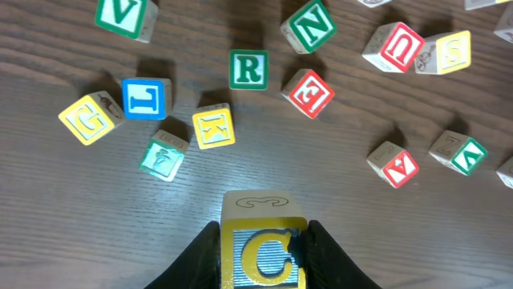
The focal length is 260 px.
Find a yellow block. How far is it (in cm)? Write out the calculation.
Position in the image: (84, 119)
Edges: (72, 132), (101, 109)
Size in the image = √((101 − 72)² + (132 − 109)²) = 37 px
True size ≈ 3.0 cm
Depth = focal length × true size / size in the image = 260 × 3.0 / 37 = 21.1 cm
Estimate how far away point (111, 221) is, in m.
0.257
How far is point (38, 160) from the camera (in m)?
0.231
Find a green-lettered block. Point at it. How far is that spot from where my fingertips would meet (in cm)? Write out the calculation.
Where the fingertips would meet: at (255, 237), depth ≈ 9.5 cm
Green-lettered block: at (248, 60), depth ≈ 19.9 cm
Ahead = object depth − fingertip depth = 19.9 − 9.5 = 10.4 cm
Right of the fingertips ≈ -0.6 cm
Down from the fingertips ≈ -9.8 cm
Straight-line distance = √(ahead² + right² + down²) = √(10.4² + (-0.6)² + (-9.8)²) = 14.3 cm
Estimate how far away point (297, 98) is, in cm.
21.3
